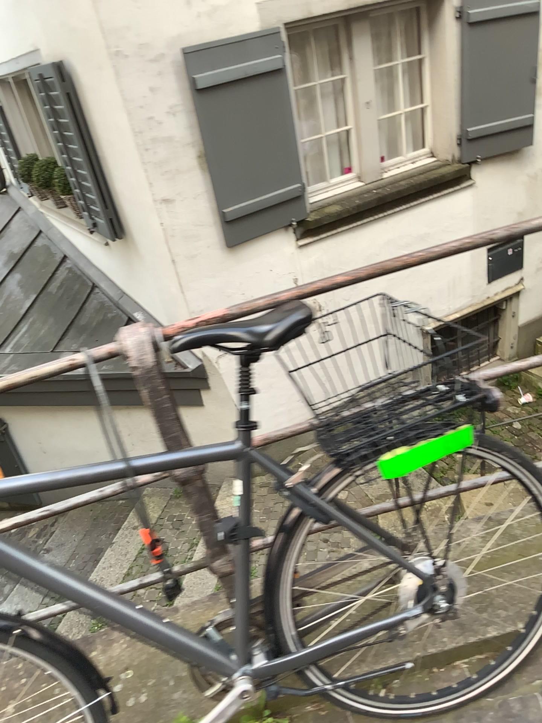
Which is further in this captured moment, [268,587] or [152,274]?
[152,274]

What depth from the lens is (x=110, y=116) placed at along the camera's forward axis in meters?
3.75

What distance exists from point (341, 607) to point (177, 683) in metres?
0.49

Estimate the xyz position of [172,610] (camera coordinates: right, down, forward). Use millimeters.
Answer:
(-285, 715, 1718)

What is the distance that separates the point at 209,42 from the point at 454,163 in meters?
2.13

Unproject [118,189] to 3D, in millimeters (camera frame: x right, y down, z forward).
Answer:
(-1068, -1184, 4188)

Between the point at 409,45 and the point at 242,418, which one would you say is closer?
the point at 242,418

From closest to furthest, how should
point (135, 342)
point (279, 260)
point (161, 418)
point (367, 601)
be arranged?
point (135, 342) < point (161, 418) < point (367, 601) < point (279, 260)

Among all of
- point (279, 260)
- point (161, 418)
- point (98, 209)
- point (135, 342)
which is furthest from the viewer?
point (98, 209)

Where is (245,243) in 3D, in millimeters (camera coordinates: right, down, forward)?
(-180, -791, 4086)

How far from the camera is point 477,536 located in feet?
5.83

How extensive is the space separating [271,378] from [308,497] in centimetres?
348

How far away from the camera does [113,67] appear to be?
3393mm

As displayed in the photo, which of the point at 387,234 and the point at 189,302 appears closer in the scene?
the point at 189,302

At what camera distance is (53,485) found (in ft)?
3.83

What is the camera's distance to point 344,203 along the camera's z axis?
4449mm

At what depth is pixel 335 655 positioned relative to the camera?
5.18 feet

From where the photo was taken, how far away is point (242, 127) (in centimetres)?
377

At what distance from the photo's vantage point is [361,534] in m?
1.24

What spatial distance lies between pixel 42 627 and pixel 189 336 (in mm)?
690

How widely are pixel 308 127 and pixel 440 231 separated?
1.27m

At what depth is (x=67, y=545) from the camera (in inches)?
189

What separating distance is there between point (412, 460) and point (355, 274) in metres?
0.36
